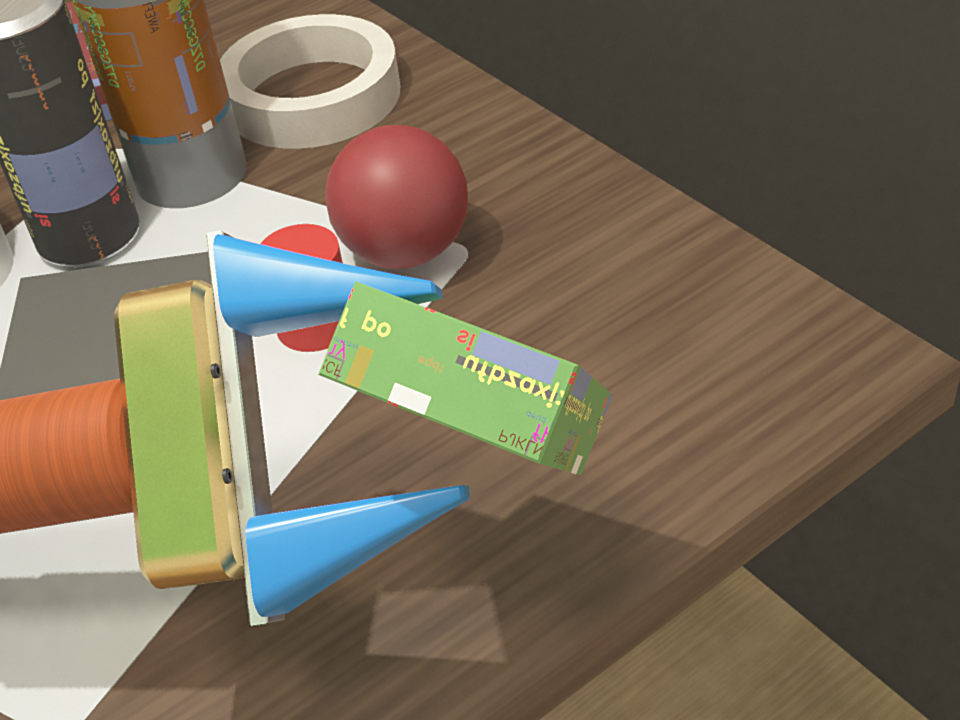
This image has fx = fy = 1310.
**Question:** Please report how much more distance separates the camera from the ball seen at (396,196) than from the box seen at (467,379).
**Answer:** Roughly 207 millimetres.

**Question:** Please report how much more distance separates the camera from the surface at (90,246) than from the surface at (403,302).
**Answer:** Roughly 259 millimetres.

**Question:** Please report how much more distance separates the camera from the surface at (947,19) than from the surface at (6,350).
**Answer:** Roughly 124 millimetres.

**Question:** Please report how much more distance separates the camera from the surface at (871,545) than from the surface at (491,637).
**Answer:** Roughly 563 millimetres.

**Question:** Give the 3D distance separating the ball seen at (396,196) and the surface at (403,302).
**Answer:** Roughly 208 millimetres.

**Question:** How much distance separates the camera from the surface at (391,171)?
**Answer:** Roughly 579 millimetres.

